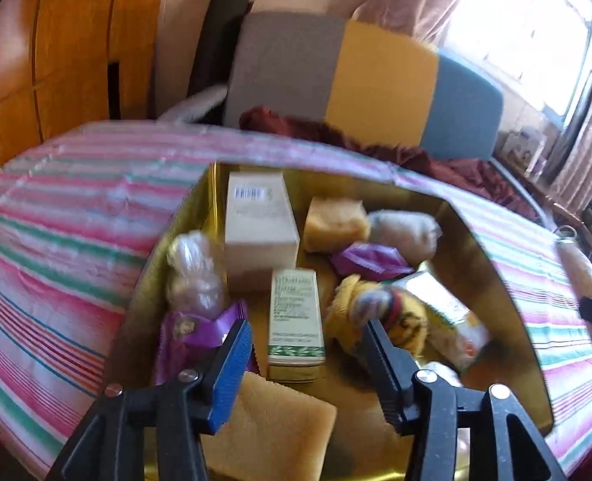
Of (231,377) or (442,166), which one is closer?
(231,377)

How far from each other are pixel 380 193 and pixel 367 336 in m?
0.209

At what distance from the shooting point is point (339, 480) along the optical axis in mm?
104

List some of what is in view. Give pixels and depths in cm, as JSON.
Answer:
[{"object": "small green-and-white carton", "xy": [297, 319], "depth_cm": 15.0}, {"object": "gold box", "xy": [478, 276], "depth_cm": 21.0}, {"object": "yellow soft toy", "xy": [356, 310], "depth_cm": 14.4}, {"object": "white carton", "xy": [261, 229], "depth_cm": 18.0}]

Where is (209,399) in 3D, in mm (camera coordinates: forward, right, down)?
(67, -27, 48)

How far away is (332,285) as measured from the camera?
218mm

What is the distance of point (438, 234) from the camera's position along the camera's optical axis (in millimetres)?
240

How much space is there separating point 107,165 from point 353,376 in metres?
0.430

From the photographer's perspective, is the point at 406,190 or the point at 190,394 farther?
the point at 406,190

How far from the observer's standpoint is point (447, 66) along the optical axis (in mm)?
734

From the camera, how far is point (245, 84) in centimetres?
83.2

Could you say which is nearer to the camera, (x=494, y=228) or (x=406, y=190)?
(x=406, y=190)

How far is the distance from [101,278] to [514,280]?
0.491 metres

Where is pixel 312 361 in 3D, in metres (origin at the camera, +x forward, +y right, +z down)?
(0.130, 0.008, 0.064)

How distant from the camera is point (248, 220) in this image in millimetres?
186

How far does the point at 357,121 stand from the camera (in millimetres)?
873

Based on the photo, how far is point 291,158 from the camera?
396mm

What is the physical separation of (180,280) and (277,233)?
7.3cm
